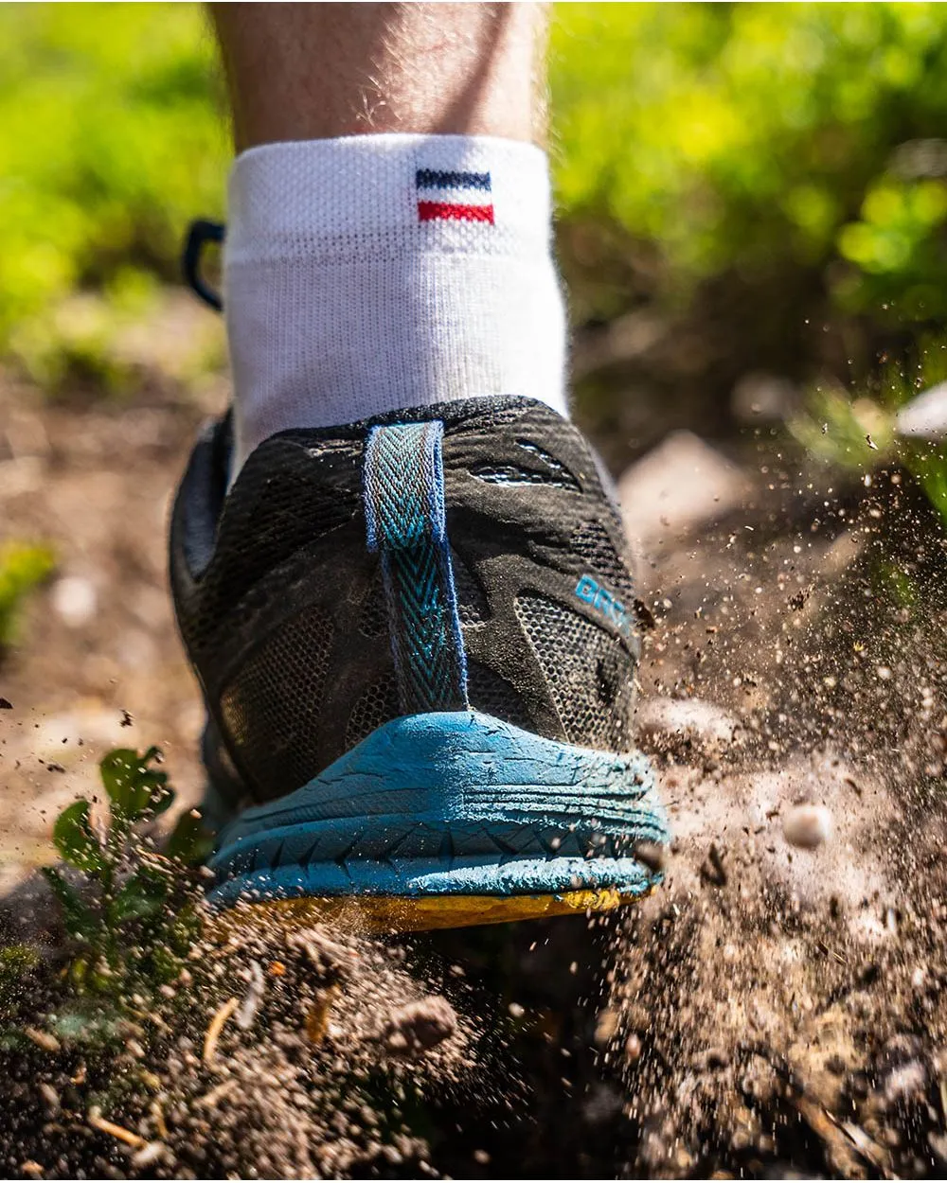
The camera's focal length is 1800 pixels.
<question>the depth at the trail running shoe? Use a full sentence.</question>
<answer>Measured from the camera, the trail running shoe is 34.4 centimeters away.</answer>
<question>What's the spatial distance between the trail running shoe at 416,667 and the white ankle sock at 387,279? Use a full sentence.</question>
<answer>Going straight from the trail running shoe at 416,667 to the white ankle sock at 387,279 covers 8.1 centimeters.</answer>
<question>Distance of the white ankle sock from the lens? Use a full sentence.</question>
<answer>The distance between the lens and the white ankle sock is 36.5 centimeters.</answer>
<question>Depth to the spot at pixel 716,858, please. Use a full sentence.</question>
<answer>The image puts the spot at pixel 716,858 at a depth of 36.1 centimeters.</answer>
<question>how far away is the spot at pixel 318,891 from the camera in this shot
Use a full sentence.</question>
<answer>The estimated depth of the spot at pixel 318,891 from the camera is 33.2 centimeters.</answer>
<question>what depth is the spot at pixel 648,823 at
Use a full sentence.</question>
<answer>The image puts the spot at pixel 648,823 at a depth of 34.9 centimeters.</answer>
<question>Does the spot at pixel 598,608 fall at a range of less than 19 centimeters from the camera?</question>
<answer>No</answer>
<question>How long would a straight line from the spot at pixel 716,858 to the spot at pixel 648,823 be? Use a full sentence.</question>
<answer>The actual distance between the spot at pixel 716,858 and the spot at pixel 648,823 is close to 2.1 centimeters.</answer>
